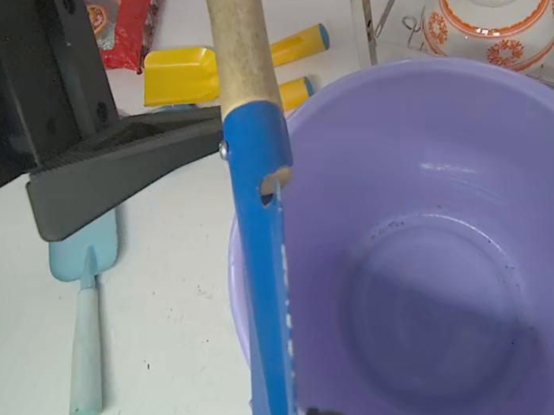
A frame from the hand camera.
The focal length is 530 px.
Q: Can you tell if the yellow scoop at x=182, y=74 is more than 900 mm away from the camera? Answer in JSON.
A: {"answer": false}
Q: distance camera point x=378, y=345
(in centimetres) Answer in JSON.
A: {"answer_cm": 42}
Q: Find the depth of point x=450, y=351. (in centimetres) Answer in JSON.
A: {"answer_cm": 41}
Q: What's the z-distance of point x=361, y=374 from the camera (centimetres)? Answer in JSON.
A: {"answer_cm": 40}
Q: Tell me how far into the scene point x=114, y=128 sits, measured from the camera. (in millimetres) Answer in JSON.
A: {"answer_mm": 185}
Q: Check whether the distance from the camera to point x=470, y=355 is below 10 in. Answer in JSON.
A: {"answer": false}
